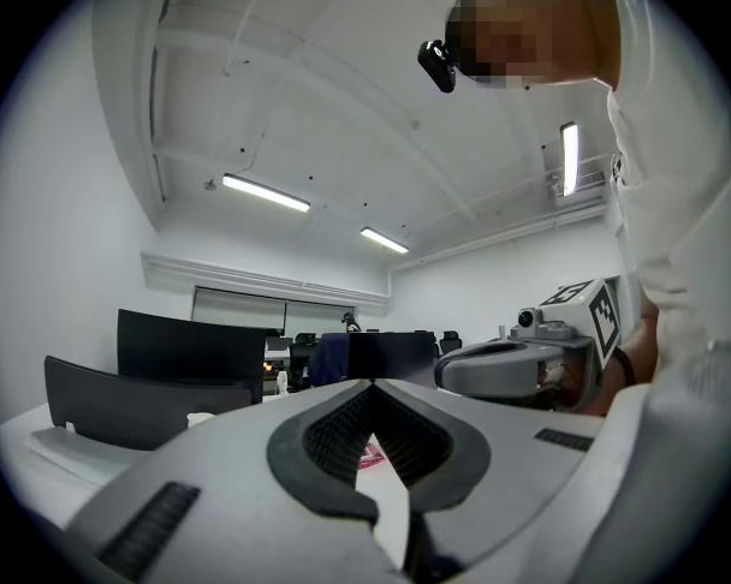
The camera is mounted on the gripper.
Q1. Relative to the camera, is the spot at pixel (x=330, y=232) nearer than the spot at pixel (x=255, y=403)?
A1. no

Q2. Give an estimate of the distance between the spot at pixel (x=260, y=153) and the spot at pixel (x=280, y=161). Measure in cm. Leave out the unit.
A2. 32

Q3. Give me the range from the camera to the spot at pixel (x=488, y=200). Measure in cm. Leave out the unit.
A3. 268

Q4. Is the camera more than 3 cm away from the spot at pixel (x=358, y=441)?
A4. yes

Q5. Between the spot at pixel (x=527, y=357) and the spot at pixel (x=260, y=153), how much farther out is the latter, in cm? Leave out the unit.
A5. 185

